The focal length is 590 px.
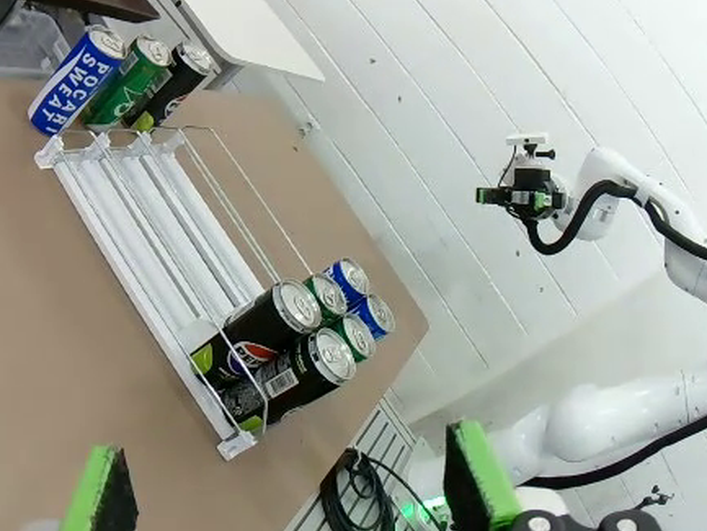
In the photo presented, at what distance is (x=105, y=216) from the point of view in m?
0.596

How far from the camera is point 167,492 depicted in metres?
0.478

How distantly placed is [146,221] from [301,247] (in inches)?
12.81

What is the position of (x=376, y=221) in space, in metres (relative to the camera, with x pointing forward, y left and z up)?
(2.229, -0.087, 0.166)

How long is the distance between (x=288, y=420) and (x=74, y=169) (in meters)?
0.378

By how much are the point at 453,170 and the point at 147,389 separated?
172.0 centimetres

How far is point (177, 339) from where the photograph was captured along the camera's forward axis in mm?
586

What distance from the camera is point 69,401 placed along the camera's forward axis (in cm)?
44.7

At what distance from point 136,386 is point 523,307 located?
1.761 metres

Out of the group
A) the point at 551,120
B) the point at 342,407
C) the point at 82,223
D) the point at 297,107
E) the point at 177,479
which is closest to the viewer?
the point at 177,479

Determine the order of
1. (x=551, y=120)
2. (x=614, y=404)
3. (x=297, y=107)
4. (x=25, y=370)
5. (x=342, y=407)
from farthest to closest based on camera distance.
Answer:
(x=297, y=107) > (x=551, y=120) > (x=614, y=404) > (x=342, y=407) > (x=25, y=370)

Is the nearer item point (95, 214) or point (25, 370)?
point (25, 370)

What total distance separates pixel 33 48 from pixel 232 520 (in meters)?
1.988

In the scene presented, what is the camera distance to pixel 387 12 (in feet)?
6.740

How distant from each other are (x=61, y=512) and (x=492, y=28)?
200.3cm

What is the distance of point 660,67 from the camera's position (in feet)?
5.844

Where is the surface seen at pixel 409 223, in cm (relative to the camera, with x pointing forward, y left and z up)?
(218.0, -20.6, 15.6)

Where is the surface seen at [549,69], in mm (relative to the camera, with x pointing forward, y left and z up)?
(1912, -689, 675)

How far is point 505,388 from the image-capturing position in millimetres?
2148

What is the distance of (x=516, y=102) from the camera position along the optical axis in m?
1.970

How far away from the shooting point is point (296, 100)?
224.4cm

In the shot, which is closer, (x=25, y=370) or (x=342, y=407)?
(x=25, y=370)

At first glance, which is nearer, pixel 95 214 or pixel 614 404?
pixel 95 214
